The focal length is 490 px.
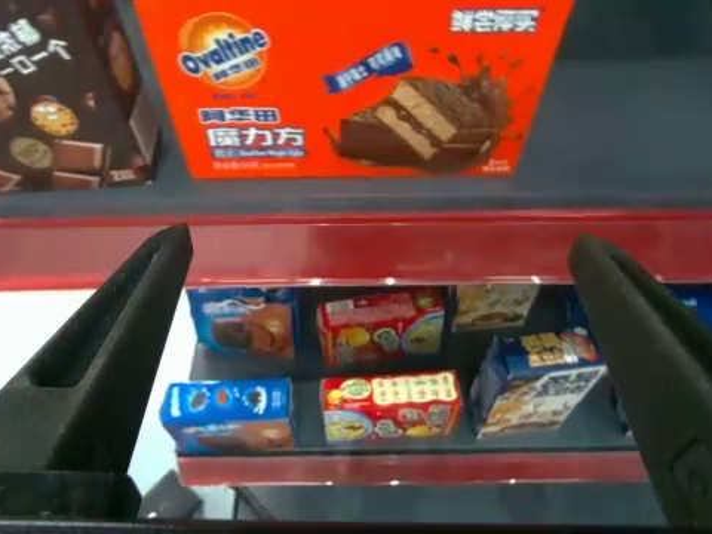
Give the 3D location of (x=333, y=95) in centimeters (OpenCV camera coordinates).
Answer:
(-1.0, -7.1, 20.4)

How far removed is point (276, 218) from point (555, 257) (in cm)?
13.8

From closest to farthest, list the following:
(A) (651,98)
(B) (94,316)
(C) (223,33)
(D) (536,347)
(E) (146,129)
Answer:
(B) (94,316), (C) (223,33), (E) (146,129), (A) (651,98), (D) (536,347)

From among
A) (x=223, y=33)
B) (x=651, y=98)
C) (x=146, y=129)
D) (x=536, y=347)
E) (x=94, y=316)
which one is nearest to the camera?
(x=94, y=316)

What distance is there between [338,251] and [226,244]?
0.05 metres

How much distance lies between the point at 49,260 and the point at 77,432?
0.651 ft

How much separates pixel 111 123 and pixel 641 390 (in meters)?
0.22

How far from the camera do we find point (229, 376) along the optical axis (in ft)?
1.88

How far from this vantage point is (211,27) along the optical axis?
0.18 meters

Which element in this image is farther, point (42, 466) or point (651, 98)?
point (651, 98)

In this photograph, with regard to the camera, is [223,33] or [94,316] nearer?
[94,316]

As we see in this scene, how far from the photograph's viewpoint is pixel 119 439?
0.09 metres

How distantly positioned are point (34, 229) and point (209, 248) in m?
0.08

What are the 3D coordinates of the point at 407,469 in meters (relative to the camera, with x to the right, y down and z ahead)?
(0.060, 0.236, 0.569)

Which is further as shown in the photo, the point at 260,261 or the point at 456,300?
the point at 456,300

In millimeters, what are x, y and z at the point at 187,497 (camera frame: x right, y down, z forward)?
(-308, 422, 878)

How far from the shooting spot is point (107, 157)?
0.22 m

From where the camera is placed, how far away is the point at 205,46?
18.6 centimetres

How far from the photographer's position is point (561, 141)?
0.27 m

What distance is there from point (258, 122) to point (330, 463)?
1.463 ft

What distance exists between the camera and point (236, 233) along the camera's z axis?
230mm

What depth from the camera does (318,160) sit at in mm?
232

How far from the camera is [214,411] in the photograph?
1.623 feet
